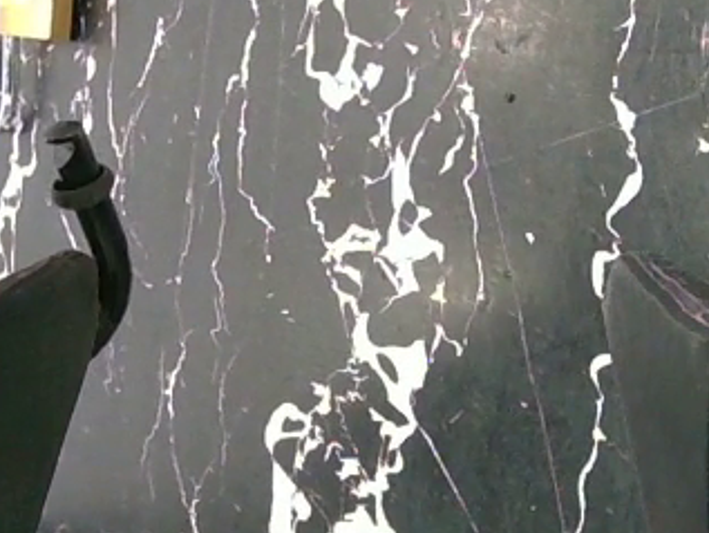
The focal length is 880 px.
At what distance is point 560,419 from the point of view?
21.6 cm

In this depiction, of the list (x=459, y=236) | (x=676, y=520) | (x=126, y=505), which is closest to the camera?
(x=676, y=520)

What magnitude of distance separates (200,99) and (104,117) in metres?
0.059

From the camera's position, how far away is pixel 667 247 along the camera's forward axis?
19.3 cm

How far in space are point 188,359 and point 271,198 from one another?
2.79 inches

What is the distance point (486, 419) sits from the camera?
9.08 inches

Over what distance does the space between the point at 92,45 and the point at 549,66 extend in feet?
0.661

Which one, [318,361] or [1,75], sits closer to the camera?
[318,361]

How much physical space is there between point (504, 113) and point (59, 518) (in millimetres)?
268

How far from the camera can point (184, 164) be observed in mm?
307

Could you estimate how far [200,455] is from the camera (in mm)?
313

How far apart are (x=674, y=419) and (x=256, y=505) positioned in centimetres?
20.1

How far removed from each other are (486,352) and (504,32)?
0.268 feet

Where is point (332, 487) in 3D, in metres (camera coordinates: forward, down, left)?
(0.271, 0.065, 0.006)

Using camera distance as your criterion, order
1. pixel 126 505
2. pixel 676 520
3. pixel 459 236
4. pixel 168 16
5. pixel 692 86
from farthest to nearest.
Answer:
pixel 126 505, pixel 168 16, pixel 459 236, pixel 692 86, pixel 676 520

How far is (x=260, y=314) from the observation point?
0.286 m

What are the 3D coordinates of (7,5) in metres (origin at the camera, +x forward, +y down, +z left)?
(0.348, -0.104, 0.139)

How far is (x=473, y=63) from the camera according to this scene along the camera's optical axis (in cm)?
22.2

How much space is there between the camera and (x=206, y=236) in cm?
30.1

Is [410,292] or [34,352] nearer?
[34,352]

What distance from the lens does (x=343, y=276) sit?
260 mm

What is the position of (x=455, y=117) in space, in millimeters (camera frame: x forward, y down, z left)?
(228, -39, -26)

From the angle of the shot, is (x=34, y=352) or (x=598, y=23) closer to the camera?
(x=34, y=352)
